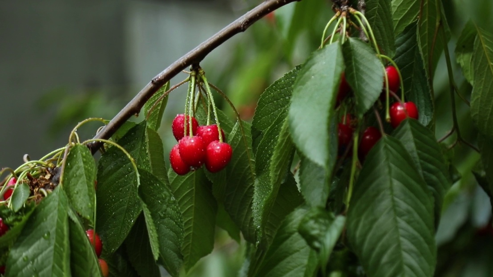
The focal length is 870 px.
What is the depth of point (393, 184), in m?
0.520
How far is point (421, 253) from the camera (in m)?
0.509
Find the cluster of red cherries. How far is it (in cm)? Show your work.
Position in the image: (371, 131)
Endpoints: (338, 147), (400, 83)
Apparent size = √((400 − 338)² + (147 − 83)²) = 89 px
True size ≈ 5.8 cm
Distance = focal length × true size / apparent size = 870 × 5.8 / 89 = 56.7 cm
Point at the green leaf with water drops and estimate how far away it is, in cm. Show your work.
Position in the image: (119, 190)
Endpoints: (106, 253), (133, 127)
Apparent size = √((133 − 106)² + (253 − 127)²) = 129 px
True size ≈ 9.5 cm
Distance = focal length × true size / apparent size = 870 × 9.5 / 129 = 64.1 cm
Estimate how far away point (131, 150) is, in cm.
66.1
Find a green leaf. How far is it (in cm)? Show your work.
Position in the image: (272, 142)
Endpoints: (261, 218), (285, 73)
Apparent size = √((285 − 261)² + (218 − 73)²) = 147 px
True size ≈ 10.2 cm
Distance = focal length × true size / apparent size = 870 × 10.2 / 147 = 60.4 cm
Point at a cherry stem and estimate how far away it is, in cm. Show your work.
Position in the image: (212, 103)
Endpoints: (201, 69), (222, 142)
Apparent size = √((222 − 201)² + (142 − 69)²) = 76 px
True size ≈ 5.6 cm
Distance = focal length × true size / apparent size = 870 × 5.6 / 76 = 64.1 cm
